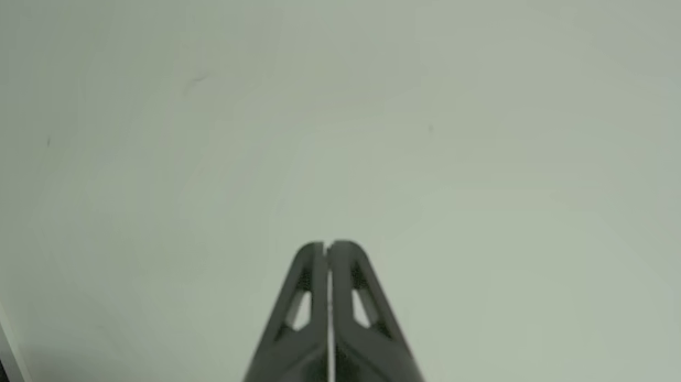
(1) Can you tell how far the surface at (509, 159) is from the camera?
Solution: 23.7 in
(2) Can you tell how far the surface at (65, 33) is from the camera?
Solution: 20.7 in
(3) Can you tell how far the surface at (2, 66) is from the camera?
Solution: 21.2 in
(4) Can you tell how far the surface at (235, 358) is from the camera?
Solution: 29.1 in
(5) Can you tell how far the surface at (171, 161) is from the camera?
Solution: 23.4 in
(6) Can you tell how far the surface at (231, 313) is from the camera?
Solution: 27.5 in
